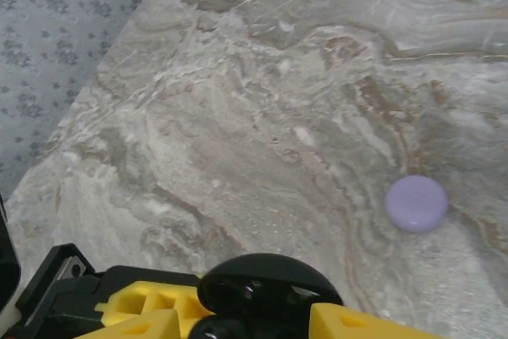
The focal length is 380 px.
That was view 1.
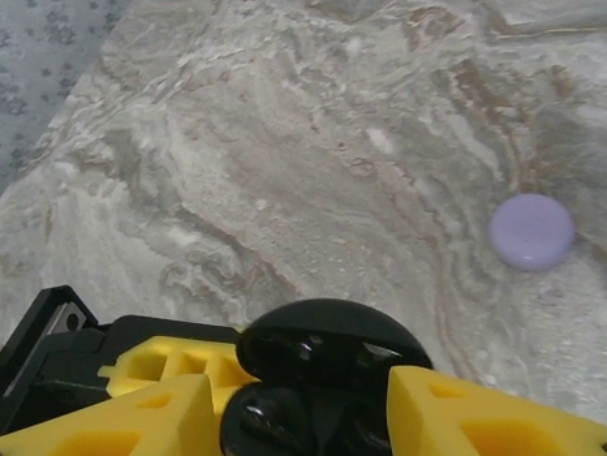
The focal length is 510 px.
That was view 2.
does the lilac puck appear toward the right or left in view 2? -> Right
